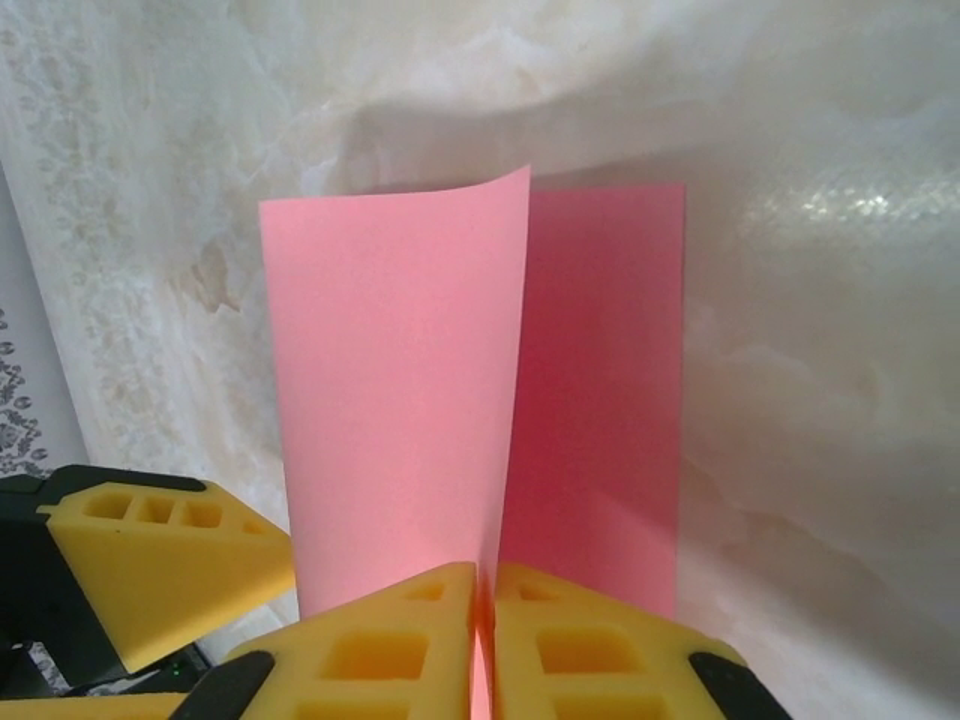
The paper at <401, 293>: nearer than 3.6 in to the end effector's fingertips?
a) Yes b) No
a) Yes
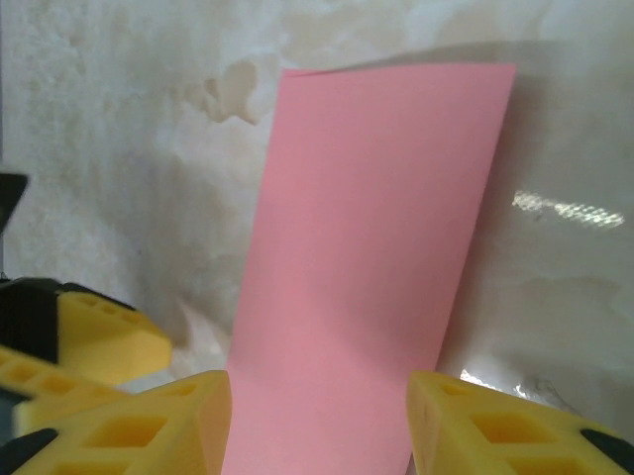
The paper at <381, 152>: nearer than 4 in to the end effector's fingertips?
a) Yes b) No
a) Yes
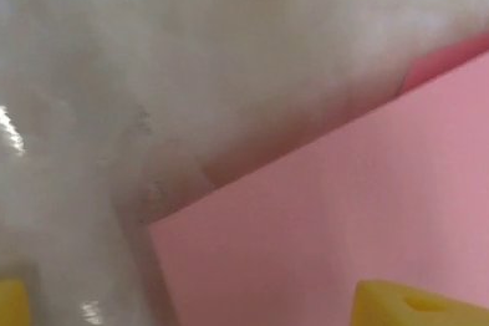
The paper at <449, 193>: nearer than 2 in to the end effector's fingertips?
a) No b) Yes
a) No
